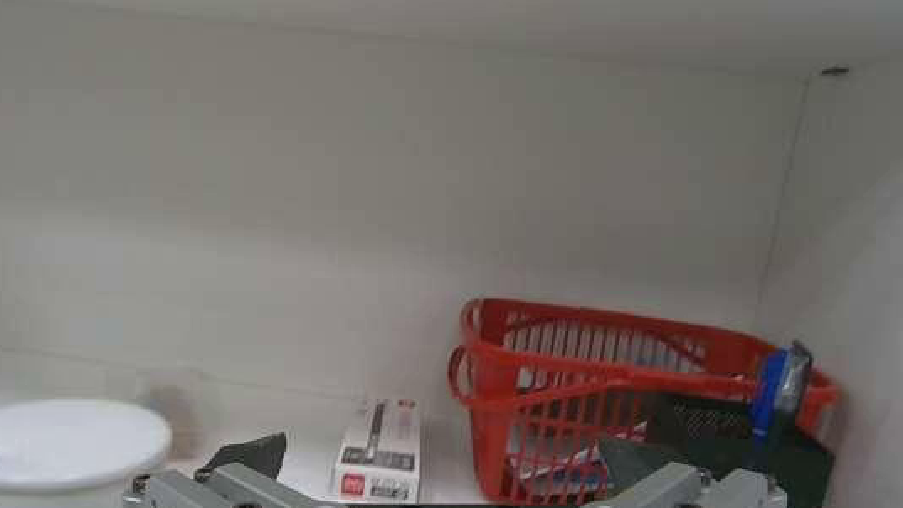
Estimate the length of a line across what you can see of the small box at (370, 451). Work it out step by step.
True size ≈ 5.9 cm
Endpoints: (338, 451), (421, 451)
Size in pixels = 421 - 338 = 83 px
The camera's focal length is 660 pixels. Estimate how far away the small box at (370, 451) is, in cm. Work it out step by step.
Depth = focal length · true size / size in pixels = 660 · 5.9 / 83 = 46.9 cm
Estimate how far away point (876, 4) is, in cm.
32.5
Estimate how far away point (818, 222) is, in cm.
49.0
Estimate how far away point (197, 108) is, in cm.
58.3
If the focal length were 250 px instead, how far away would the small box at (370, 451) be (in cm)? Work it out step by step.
Depth = focal length · true size / size in pixels = 250 · 5.9 / 83 = 17.8 cm
